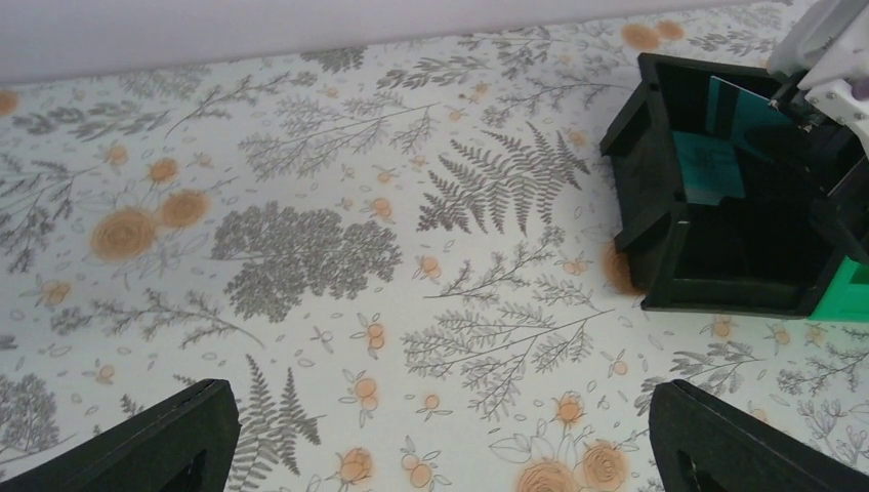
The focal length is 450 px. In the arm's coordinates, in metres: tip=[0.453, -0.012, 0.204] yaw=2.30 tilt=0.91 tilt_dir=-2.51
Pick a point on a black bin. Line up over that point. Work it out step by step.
Black bin: pixel (734, 256)
Spot straight below the gripper: (408, 446)
Offset right in the image ≈ 0.257 m
Offset up in the image ≈ 0.136 m
Image right, in the arm's axes = (cos(yaw), sin(yaw)) = (cos(2.30), sin(2.30)) = (-0.666, 0.746)
Image up, in the arm's axes = (-sin(yaw), cos(yaw)) = (-0.746, -0.666)
Move = offset right × image right + offset up × image up = 0.257 × (-0.666, 0.746) + 0.136 × (-0.746, -0.666) = (-0.273, 0.101) m
New position = tip + move = (0.453, -0.012) + (-0.273, 0.101) = (0.180, 0.089) m
Distance to move = √((-0.273)² + 0.101²) = 0.291 m
Lined up before the move (within 0.02 m)? 0.291 ≥ 0.02, so no
